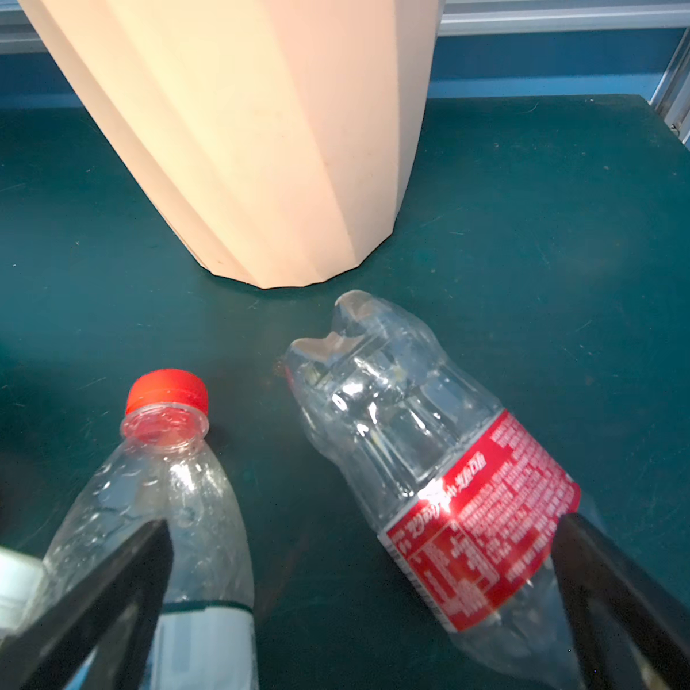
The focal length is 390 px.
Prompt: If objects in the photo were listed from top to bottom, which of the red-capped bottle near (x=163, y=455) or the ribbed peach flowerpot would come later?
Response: The red-capped bottle.

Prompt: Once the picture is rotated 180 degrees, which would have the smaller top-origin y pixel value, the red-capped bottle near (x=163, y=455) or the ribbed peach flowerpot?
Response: The red-capped bottle.

